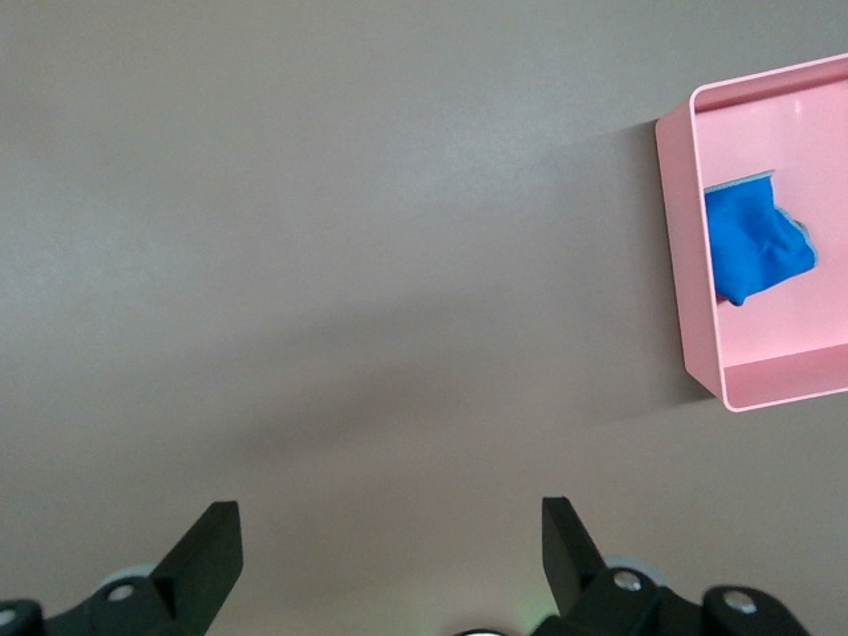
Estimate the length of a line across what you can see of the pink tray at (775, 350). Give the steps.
Real size ≈ 32.1 cm
Edge pixels: (749, 77), (790, 401)
Size in pixels = √((790 - 749)² + (401 - 77)²) = 327 px
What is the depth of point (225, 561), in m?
0.140
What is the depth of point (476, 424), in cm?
63.2
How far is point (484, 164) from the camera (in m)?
0.574
